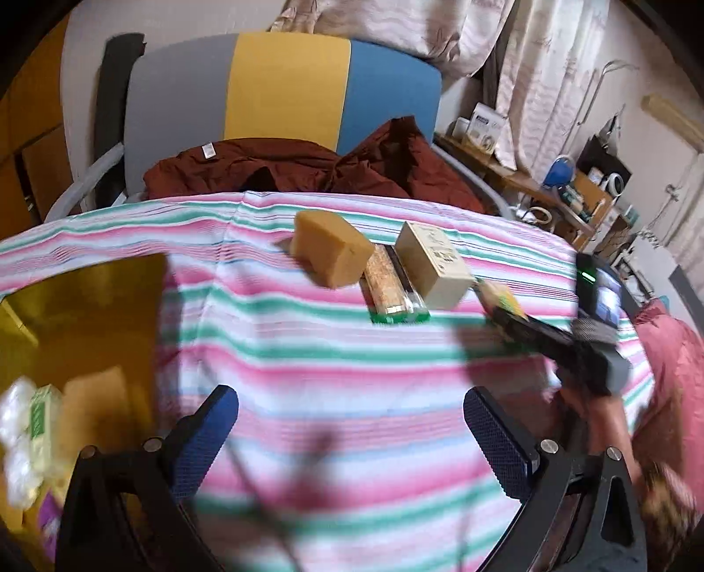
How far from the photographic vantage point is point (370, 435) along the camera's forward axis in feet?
0.596

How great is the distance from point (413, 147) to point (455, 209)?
1.074ft

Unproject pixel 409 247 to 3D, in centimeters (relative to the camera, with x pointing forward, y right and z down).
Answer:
(29.1, 6.7, -6.6)

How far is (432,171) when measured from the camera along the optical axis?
0.698 metres

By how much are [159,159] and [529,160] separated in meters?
1.794

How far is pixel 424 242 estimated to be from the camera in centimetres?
27.8

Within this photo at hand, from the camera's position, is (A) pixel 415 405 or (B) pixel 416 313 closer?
(A) pixel 415 405

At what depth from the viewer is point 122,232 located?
0.856 feet

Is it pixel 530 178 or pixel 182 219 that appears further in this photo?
pixel 530 178

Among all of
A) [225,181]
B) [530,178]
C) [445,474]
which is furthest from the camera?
[530,178]

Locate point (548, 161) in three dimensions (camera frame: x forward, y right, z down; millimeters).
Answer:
(1191, 1276, -934)

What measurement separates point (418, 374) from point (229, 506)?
0.604ft

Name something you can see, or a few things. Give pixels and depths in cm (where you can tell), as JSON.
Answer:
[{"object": "yellow-gold container", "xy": [84, 317]}, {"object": "sponge block", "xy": [330, 249], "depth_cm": 24.1}, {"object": "cream box", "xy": [434, 264], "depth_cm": 25.6}, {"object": "snack pack", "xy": [392, 286], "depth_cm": 26.5}, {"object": "dark red garment", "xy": [308, 170], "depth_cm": 74.9}, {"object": "cloth", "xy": [335, 365], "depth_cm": 21.3}]

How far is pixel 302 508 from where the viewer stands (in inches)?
5.35

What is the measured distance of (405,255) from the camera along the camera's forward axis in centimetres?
29.7

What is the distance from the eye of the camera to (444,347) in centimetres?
25.4

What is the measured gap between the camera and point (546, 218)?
3.058 feet

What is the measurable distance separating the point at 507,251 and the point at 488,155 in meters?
0.901
